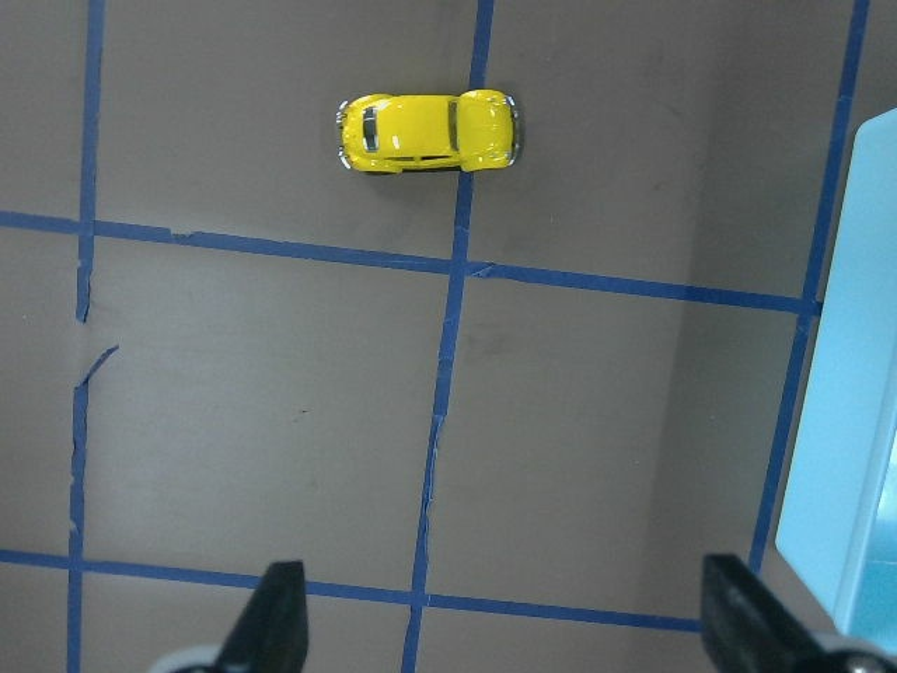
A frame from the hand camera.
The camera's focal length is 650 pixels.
Query: on the wrist cam picture how far up or down is the car from where the fingers aim
Result: up 159 mm
Query: How far does the camera sit from the car?
Result: 387 mm
